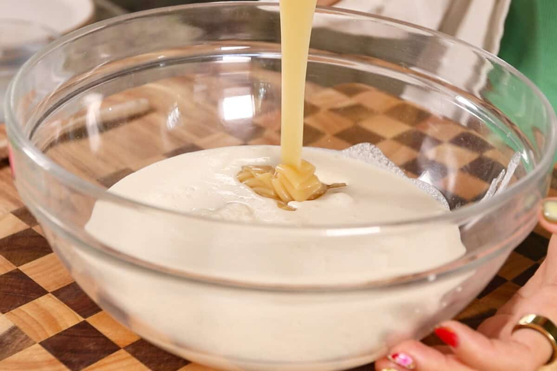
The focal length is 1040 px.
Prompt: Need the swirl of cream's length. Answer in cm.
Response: 5.7

